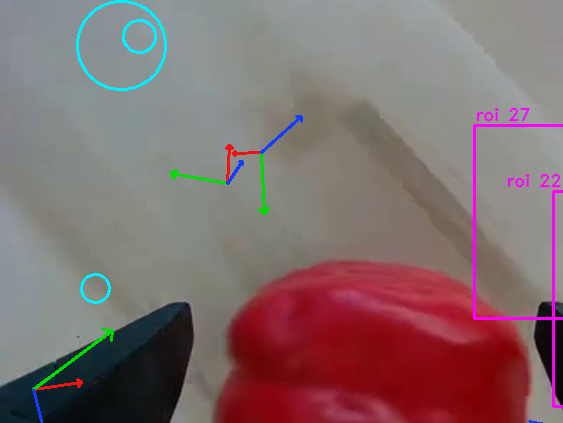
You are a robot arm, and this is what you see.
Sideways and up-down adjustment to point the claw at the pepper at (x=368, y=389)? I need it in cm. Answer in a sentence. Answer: Lining up the fingers on the pepper at (x=368, y=389) means moving them 0.0 cm to the left and 2.5 cm down.
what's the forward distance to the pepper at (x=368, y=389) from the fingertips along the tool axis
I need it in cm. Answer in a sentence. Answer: Along the tool axis, the pepper at (x=368, y=389) sits beyond the tool tip by 1.1 cm.
